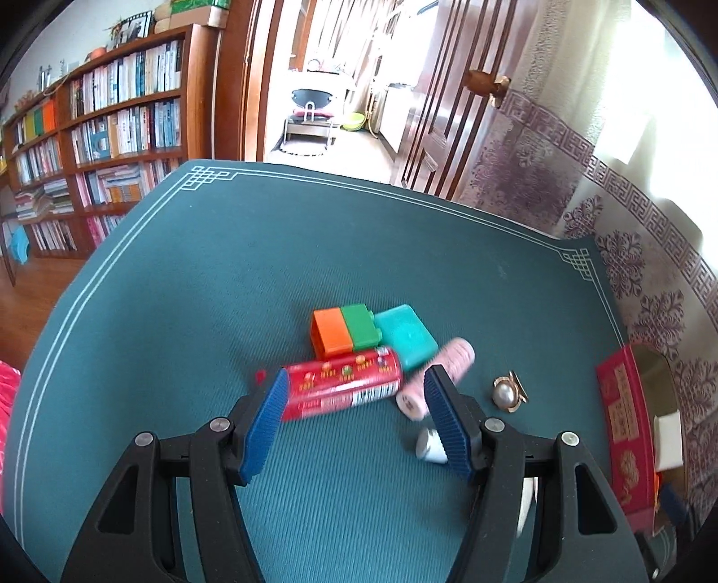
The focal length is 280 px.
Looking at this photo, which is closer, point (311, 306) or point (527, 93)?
point (311, 306)

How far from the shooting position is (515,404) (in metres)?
0.18

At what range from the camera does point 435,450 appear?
0.494 feet

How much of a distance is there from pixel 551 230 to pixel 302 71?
412.2 cm

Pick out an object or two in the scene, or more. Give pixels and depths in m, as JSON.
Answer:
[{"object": "red tube", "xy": [346, 386], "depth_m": 0.159}, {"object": "teal box", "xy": [404, 334], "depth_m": 0.206}, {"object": "orange-green brick", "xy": [346, 332], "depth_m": 0.180}, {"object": "pink tube", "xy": [457, 358], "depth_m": 0.190}]

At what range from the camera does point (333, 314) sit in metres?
0.19

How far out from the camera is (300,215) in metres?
0.30

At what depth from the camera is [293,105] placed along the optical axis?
90.23 inches

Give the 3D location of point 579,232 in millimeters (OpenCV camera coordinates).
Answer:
(474, -143, 425)

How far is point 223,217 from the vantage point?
0.28 m

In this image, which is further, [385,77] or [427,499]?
[385,77]

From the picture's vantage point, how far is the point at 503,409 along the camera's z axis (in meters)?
0.19

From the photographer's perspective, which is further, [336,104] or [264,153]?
[336,104]

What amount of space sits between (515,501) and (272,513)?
0.471ft

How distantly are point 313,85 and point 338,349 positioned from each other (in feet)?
13.17

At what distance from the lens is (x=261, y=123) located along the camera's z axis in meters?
1.79

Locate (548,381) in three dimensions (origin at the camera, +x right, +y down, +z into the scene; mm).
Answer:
(196, 83, 220)

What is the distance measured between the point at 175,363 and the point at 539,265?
1.519 ft
